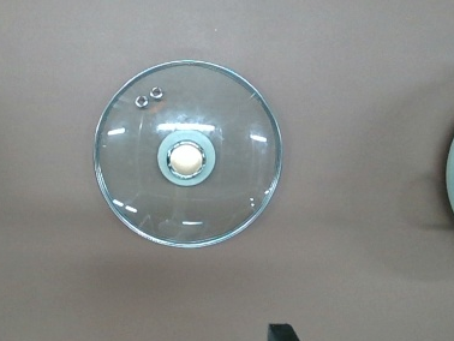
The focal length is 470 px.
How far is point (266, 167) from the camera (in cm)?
59.6
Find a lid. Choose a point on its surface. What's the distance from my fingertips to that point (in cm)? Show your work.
Where the fingertips would meet: at (131, 334), depth ≈ 16.4 cm
Lid: at (187, 148), depth ≈ 57.0 cm
Ahead = object depth - fingertip depth = 57.0 - 16.4 = 40.6 cm
Right of the fingertips ≈ 4.3 cm
Down from the fingertips ≈ -7.5 cm
Distance = √(ahead² + right² + down²) = √(40.6² + 4.3² + (-7.5)²) = 41.5 cm
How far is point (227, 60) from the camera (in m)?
0.585
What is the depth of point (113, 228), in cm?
61.2
